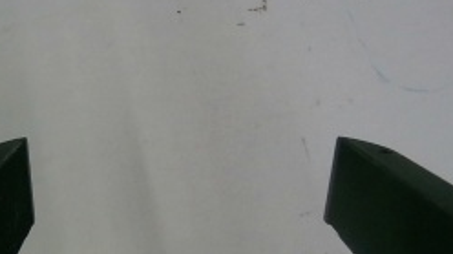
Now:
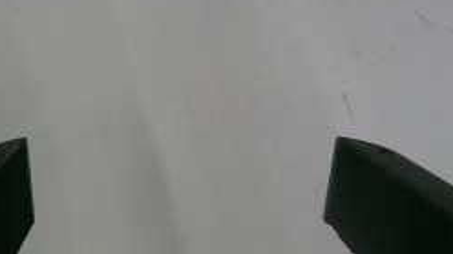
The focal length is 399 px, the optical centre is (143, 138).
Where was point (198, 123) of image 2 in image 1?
[163, 151]
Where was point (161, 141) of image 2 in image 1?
[127, 165]
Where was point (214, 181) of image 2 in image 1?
[173, 208]
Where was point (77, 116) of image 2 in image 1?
[50, 133]
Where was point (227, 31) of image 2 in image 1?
[199, 69]
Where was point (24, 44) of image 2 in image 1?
[7, 61]
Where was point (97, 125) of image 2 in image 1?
[68, 144]
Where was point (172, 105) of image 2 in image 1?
[141, 132]
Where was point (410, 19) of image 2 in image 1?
[367, 75]
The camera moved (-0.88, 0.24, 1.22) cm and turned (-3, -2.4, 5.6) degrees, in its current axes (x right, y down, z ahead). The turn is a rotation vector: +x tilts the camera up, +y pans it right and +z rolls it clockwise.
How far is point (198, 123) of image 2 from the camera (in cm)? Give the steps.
Match in image 1: (163, 151)
Lens distortion: small
Without the rotation = (163, 151) rotated by (3, 2.4, -5.6) degrees = (180, 127)
Parallax in x = 180 − 198 = -18 px
Pixels from centre = 180 − 143 = 37 px
Depth = (focal length × move right − pixels from centre × move ahead) ÷ parallax = (399 × (-0.88) − 37 × 1.22) ÷ (-18) = (-351.12 − 45.14) ÷ (-18) = -396.26 ÷ (-18) = 22.0 cm
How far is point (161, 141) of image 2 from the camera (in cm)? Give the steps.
Match in image 1: (127, 165)
Lens distortion: small
Without the rotation = (127, 165) rotated by (3, 2.4, -5.6) degrees = (145, 145)
Parallax in x = 145 − 161 = -16 px
Pixels from centre = 145 − 143 = 2 px
Depth = (focal length × move right − pixels from centre × move ahead) ÷ parallax = (399 × (-0.88) − 2 × 1.22) ÷ (-16) = (-351.12 − 2.44) ÷ (-16) = -353.56 ÷ (-16) = 22.1 cm
